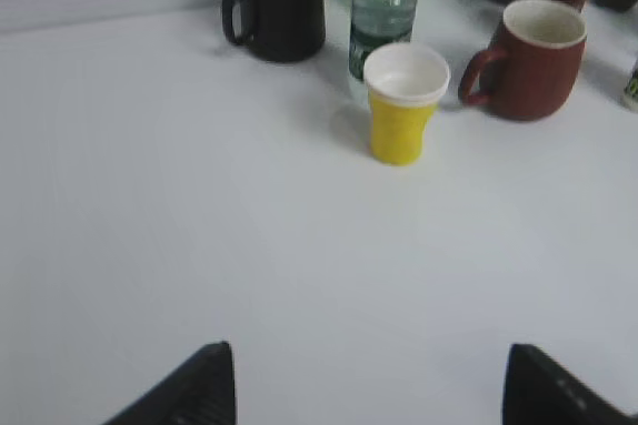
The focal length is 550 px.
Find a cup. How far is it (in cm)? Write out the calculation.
Pixel: (527, 69)
Opposite edges: (490, 45), (576, 75)
Apparent size = sqrt((576 - 490)^2 + (75 - 45)^2) = 91 px
True size ≈ 8.4 cm
Depth = focal length * true size / apparent size = 550 * 8.4 / 91 = 50.8 cm
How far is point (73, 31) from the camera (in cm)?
60.3
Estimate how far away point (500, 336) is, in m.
0.389
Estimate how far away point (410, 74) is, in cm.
48.2
